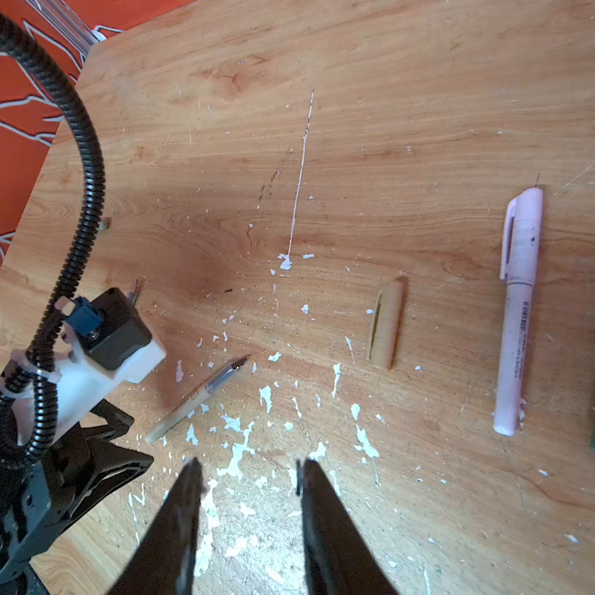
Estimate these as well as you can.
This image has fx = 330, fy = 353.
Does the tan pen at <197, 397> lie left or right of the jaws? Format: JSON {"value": "left"}
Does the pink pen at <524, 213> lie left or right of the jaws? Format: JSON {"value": "right"}
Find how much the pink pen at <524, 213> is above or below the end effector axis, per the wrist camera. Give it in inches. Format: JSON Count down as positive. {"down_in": -1.3}
